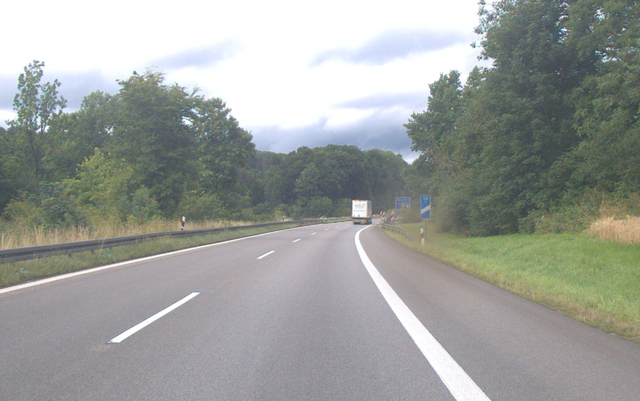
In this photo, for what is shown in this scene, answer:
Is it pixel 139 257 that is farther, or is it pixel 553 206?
pixel 553 206

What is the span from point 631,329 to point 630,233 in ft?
40.1

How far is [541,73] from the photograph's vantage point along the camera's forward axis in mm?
36856

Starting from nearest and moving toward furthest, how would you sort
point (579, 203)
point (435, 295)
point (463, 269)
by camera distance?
point (435, 295), point (463, 269), point (579, 203)

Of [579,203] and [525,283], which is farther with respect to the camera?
[579,203]

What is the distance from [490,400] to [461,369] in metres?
1.35

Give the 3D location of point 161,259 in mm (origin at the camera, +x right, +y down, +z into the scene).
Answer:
(-5405, 1917, 25348)

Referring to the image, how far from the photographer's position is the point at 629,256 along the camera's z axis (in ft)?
58.3

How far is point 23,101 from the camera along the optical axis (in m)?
75.7

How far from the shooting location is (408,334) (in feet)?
32.1

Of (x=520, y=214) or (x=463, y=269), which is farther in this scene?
(x=520, y=214)

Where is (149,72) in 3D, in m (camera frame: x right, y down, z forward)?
(-11.10, -7.95, 48.84)

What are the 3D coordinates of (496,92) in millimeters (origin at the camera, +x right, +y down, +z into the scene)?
(8778, -5098, 36983)

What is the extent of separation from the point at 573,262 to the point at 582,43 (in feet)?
53.9

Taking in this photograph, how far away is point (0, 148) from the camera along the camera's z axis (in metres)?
73.5

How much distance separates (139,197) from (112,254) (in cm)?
1710

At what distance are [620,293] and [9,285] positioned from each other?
12.2 m

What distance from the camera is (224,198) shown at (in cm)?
7162

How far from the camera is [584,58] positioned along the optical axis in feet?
118

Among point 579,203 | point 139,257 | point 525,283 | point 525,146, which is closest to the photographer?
point 525,283

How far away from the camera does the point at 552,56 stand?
36.0m

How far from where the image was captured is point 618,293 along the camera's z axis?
12.5 m

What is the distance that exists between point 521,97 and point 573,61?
9.95 ft
